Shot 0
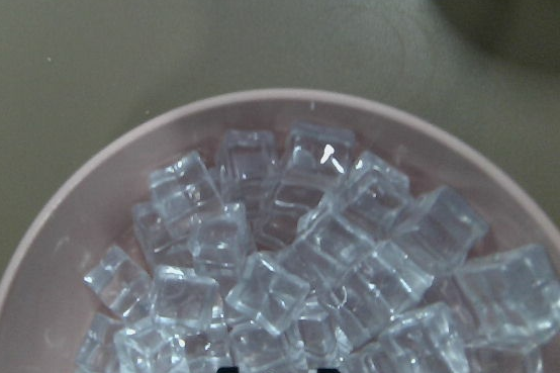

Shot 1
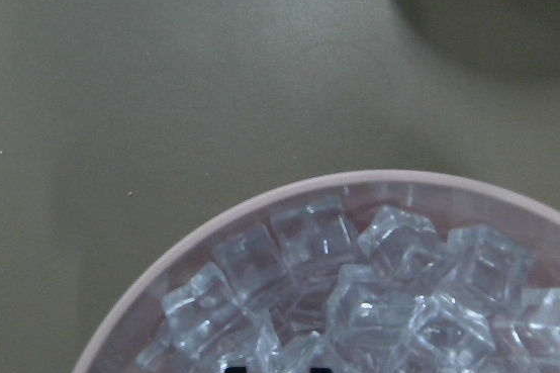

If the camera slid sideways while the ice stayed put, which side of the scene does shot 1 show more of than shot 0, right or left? Left.
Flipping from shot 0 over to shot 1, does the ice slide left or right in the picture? Right.
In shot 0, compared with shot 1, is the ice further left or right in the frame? Left.
